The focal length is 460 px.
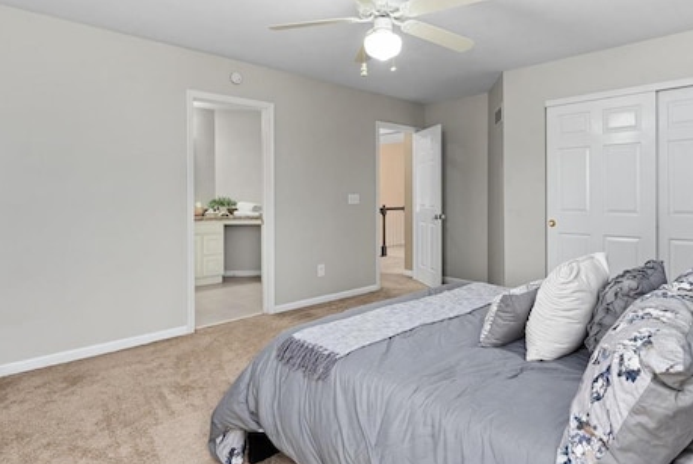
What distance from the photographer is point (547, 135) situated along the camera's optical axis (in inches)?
157

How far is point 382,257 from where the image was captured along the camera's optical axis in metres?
8.49

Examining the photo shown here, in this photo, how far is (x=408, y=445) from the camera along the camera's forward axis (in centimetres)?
136

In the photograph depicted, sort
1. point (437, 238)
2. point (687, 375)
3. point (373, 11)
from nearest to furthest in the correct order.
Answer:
point (687, 375) → point (373, 11) → point (437, 238)

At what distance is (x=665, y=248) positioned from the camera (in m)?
3.41

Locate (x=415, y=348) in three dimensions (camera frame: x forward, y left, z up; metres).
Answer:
(1.72, -0.26, -0.43)

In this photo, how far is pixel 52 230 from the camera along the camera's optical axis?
11.0ft

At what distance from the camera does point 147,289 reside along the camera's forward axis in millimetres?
3805

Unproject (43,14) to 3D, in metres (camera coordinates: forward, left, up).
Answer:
(3.19, 2.03, 1.47)

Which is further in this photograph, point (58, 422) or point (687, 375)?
point (58, 422)

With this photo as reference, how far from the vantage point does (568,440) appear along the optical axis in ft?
3.43

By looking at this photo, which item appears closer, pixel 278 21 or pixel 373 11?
pixel 373 11

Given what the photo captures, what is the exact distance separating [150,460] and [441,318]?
145cm

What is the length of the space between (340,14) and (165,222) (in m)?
2.16

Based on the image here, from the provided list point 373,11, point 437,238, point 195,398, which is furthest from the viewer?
point 437,238

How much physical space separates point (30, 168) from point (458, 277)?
4486 millimetres

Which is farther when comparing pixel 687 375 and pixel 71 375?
pixel 71 375

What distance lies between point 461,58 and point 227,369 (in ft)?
10.3

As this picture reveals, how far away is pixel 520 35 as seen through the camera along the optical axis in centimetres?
331

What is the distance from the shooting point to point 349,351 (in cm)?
171

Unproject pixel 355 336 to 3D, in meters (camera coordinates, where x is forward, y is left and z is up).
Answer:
(1.84, -0.04, -0.40)

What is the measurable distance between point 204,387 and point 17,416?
36.6 inches

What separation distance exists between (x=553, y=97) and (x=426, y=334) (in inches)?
120
